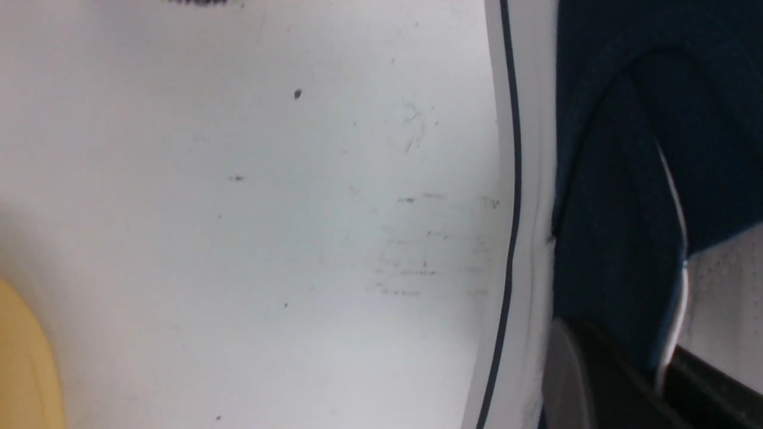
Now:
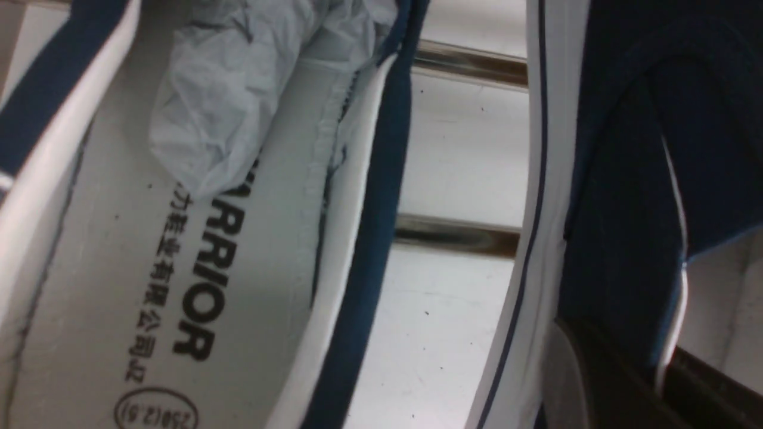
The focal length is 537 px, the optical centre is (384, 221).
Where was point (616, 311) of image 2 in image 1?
on the gripper
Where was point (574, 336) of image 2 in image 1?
on the gripper
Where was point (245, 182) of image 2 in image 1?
out of view
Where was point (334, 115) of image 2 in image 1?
out of view
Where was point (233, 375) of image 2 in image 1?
out of view
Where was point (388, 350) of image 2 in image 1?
[371, 19]
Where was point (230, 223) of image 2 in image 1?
out of view
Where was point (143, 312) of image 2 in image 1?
out of view
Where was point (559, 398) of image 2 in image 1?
on the gripper
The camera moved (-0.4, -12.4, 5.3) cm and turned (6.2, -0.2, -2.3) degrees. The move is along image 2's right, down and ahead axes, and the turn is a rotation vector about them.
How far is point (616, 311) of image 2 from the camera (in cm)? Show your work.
Match in image 1: it moves with the camera, so can't triangulate
Estimated depth ~ 10.6 cm
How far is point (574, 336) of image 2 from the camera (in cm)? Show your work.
Match in image 1: it moves with the camera, so can't triangulate
Estimated depth ~ 10.4 cm
